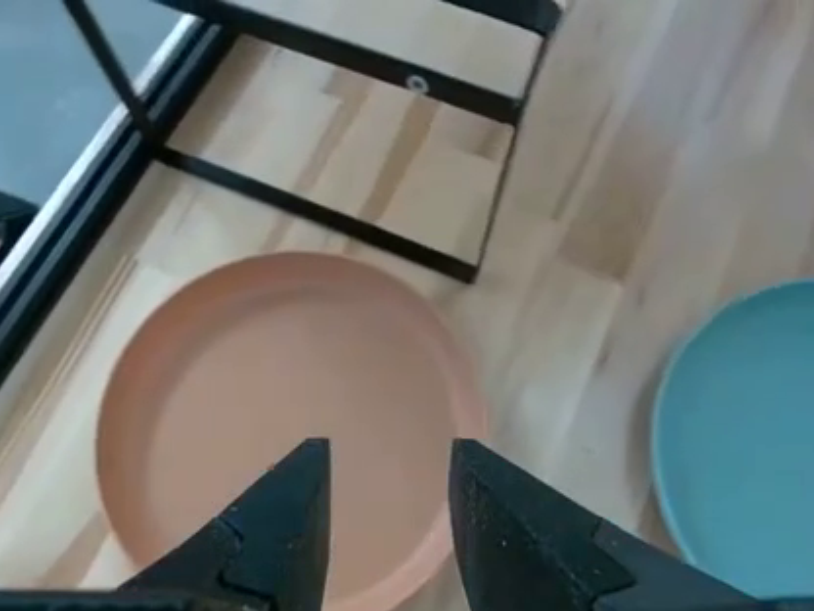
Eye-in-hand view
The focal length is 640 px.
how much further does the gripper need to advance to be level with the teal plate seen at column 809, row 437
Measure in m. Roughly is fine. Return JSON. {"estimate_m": 0.17}
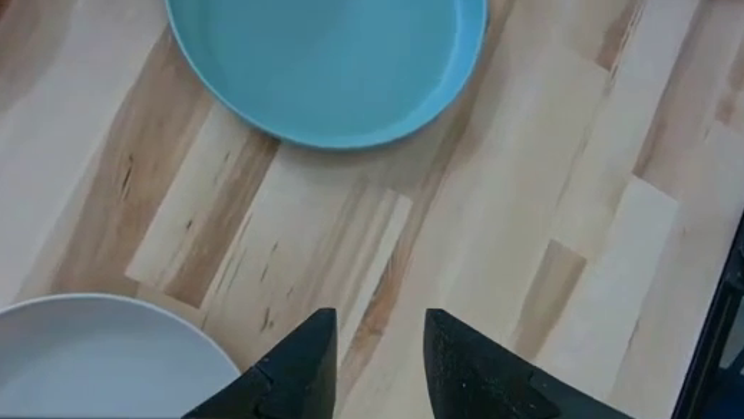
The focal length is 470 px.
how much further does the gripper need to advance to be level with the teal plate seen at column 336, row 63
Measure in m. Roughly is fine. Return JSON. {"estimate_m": 0.21}
